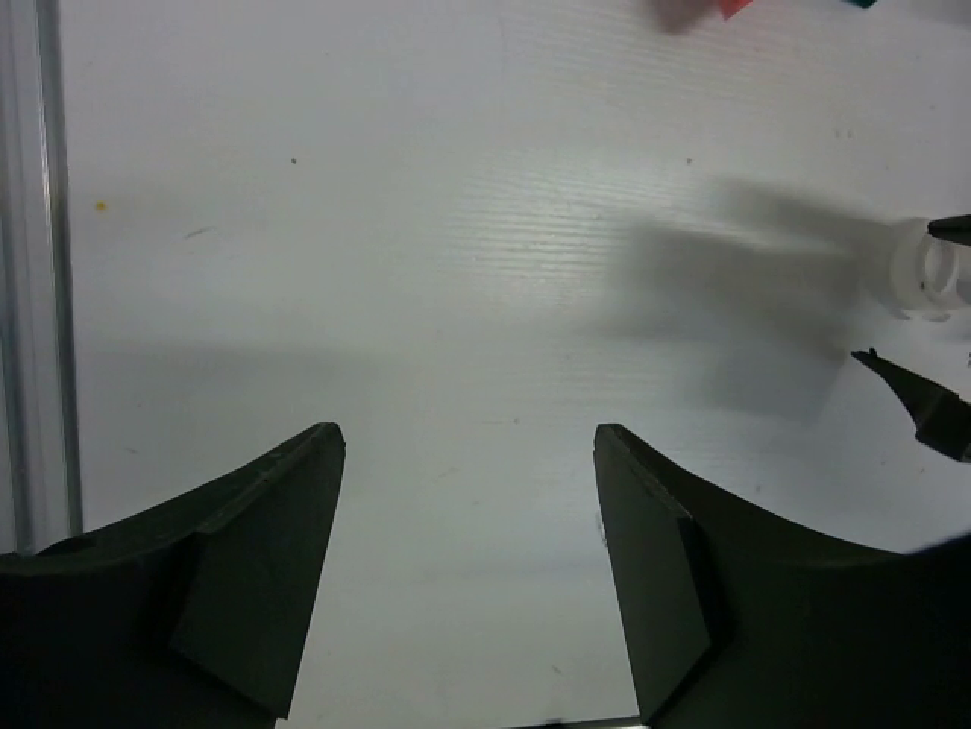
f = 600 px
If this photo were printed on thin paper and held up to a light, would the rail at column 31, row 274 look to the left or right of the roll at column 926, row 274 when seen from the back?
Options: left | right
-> right
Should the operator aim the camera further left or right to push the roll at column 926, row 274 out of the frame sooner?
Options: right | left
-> left
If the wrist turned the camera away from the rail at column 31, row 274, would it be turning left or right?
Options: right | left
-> right
